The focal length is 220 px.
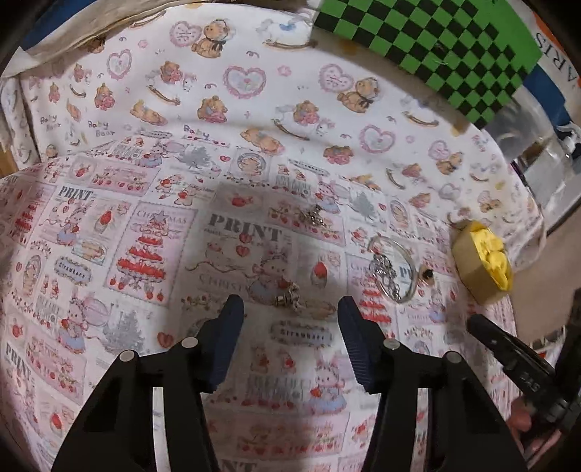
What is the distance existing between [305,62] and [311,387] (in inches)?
9.00

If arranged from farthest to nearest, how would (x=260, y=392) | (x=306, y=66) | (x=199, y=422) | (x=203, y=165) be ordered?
(x=203, y=165) > (x=306, y=66) > (x=260, y=392) > (x=199, y=422)

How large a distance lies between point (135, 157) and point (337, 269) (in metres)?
0.212

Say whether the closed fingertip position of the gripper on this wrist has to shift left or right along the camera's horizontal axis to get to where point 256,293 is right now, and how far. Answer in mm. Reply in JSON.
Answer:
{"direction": "left", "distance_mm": 20}

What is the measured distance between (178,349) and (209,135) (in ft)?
0.673

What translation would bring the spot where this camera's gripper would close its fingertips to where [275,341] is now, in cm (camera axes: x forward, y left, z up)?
(-0.4, 0.8, -2.6)

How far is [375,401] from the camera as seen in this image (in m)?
0.121

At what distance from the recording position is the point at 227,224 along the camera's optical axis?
0.156 metres

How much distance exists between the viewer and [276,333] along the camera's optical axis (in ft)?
0.424

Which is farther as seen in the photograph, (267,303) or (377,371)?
(267,303)

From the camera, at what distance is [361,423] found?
11.0 centimetres

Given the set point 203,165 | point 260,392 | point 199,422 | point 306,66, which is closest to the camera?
point 199,422

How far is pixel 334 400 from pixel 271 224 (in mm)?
134

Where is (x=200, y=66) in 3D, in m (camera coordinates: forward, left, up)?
(0.132, 0.074, 0.147)

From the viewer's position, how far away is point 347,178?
23.7cm

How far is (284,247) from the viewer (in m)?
0.161

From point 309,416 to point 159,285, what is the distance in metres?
0.123

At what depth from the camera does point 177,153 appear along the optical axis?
182 millimetres

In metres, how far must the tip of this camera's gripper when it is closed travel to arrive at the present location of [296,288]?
0.020

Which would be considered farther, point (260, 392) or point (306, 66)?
point (306, 66)

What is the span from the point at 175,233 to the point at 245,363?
9.6cm

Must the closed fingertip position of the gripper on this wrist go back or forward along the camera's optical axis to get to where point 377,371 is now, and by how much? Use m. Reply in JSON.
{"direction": "back", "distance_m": 0.065}

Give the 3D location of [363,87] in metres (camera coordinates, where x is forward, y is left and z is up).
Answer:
(0.143, -0.061, 0.126)

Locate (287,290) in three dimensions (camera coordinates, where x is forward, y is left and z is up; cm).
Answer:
(14.7, 0.1, -3.2)

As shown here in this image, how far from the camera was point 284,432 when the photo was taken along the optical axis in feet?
0.316

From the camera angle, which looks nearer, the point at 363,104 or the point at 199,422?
the point at 199,422

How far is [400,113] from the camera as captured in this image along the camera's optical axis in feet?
0.515
